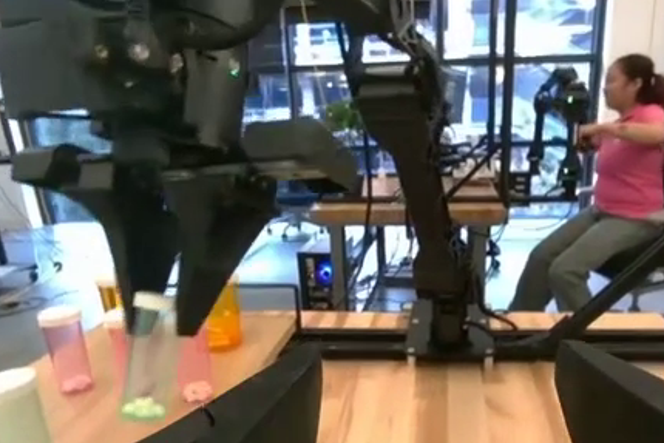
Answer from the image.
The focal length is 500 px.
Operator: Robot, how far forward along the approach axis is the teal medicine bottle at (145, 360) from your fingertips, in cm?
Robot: 13 cm
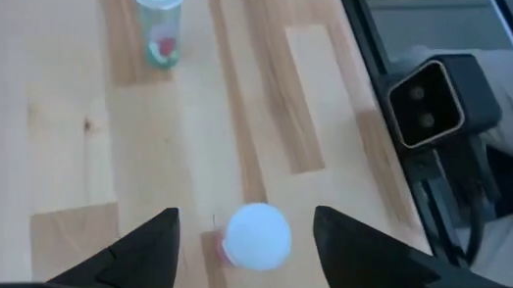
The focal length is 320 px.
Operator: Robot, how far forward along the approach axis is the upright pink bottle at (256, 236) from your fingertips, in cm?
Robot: 1 cm
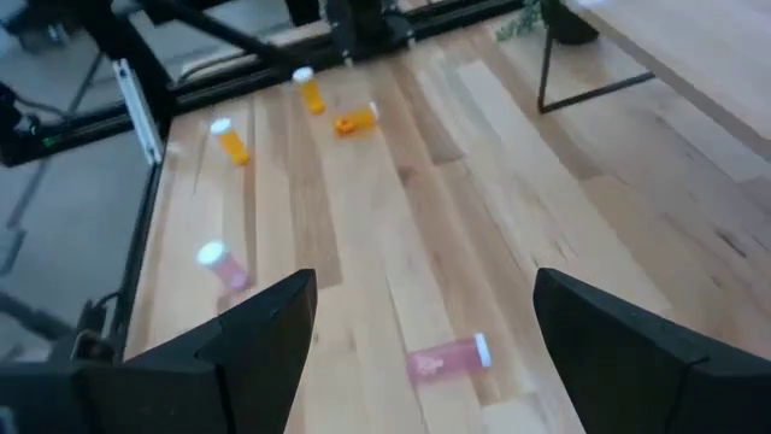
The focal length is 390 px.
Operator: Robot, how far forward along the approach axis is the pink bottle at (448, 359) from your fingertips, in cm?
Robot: 16 cm
